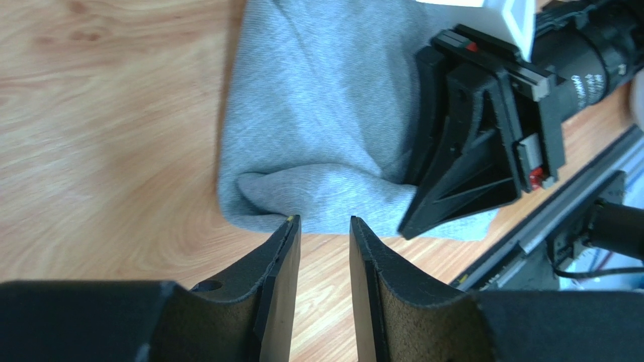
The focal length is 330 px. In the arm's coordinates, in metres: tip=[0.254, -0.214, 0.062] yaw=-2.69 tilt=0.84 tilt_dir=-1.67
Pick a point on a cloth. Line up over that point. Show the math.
Cloth: at (323, 108)
Spot straight below the gripper: (292, 207)
Error right in the picture ≈ 0.028 m
Error up in the picture ≈ 0.054 m
Picture right, in the arm's axes = (cos(yaw), sin(yaw)) = (cos(-2.69), sin(-2.69)) = (-0.900, -0.436)
Picture up, in the arm's axes = (-sin(yaw), cos(yaw)) = (0.436, -0.900)
Move = error right · picture right + error up · picture up = 0.028 · (-0.900, -0.436) + 0.054 · (0.436, -0.900) = (-0.002, -0.061) m
Target = tip + move = (0.254, -0.214) + (-0.002, -0.061) = (0.252, -0.275) m
Length of the move = √((-0.002)² + (-0.061)²) = 0.061 m
Already lined up (within 0.02 m)? 0.061 ≥ 0.02, so no
